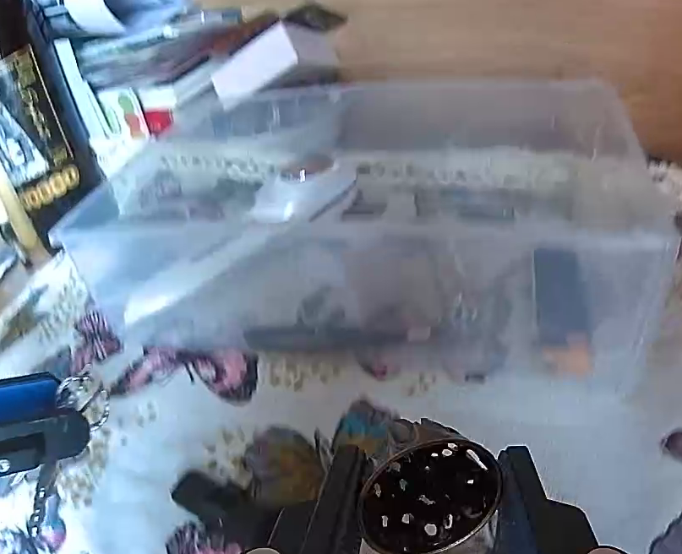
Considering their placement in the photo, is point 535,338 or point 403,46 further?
point 403,46

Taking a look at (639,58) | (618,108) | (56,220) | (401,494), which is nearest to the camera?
(401,494)

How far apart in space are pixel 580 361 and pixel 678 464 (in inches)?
2.14

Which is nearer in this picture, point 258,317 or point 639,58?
point 258,317

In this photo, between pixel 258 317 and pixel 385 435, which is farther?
pixel 258 317

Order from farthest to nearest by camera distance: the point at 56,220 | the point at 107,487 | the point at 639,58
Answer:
the point at 56,220 > the point at 639,58 > the point at 107,487

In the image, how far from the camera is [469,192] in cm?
31.2

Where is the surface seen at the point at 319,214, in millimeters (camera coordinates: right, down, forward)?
(-13, -34, 288)

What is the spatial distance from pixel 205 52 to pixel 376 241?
0.898 feet

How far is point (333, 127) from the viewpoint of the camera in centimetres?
32.7

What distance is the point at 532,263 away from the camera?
0.154 m

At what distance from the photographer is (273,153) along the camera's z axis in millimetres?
349

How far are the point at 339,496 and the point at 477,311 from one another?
0.338ft

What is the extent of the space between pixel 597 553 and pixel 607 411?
0.391 feet

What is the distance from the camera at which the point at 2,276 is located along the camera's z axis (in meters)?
0.394

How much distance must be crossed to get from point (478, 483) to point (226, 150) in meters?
0.309

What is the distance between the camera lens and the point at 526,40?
332 millimetres

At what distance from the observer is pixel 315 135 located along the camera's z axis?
337mm

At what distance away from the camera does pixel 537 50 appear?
0.333 m

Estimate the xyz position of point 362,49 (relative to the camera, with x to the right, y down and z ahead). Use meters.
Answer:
(0.012, -0.181, 0.387)

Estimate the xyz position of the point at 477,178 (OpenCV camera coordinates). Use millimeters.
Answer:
(85, -64, 321)

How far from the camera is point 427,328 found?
0.191 metres

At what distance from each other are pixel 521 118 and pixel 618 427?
7.45 inches
